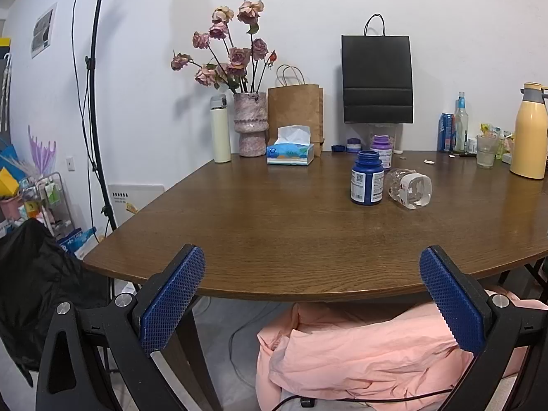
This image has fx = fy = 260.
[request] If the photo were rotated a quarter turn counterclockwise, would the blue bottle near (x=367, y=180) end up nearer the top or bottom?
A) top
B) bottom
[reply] A) top
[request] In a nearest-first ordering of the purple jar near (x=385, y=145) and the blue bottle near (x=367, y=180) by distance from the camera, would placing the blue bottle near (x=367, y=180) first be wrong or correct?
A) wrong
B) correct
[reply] B) correct
